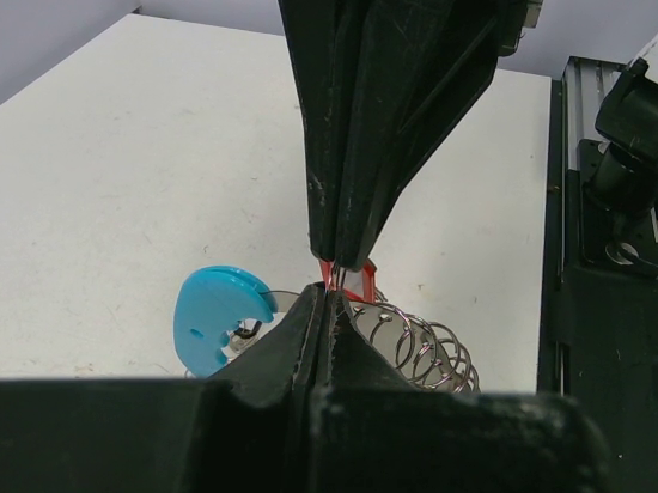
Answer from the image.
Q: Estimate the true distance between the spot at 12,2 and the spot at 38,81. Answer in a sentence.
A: Between the spot at 12,2 and the spot at 38,81, the distance is 4.0 inches.
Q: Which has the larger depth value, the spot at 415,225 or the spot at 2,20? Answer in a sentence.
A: Comparing the spot at 2,20 and the spot at 415,225, the more distant object is the spot at 2,20.
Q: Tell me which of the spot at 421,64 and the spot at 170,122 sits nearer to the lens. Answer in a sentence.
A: From the camera's viewpoint, the closer of the spot at 421,64 and the spot at 170,122 is the spot at 421,64.
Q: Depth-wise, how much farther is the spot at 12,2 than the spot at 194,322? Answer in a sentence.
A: The depth of the spot at 12,2 minus the depth of the spot at 194,322 comes out to 17.5 inches.
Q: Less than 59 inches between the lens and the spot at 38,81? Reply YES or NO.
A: YES.
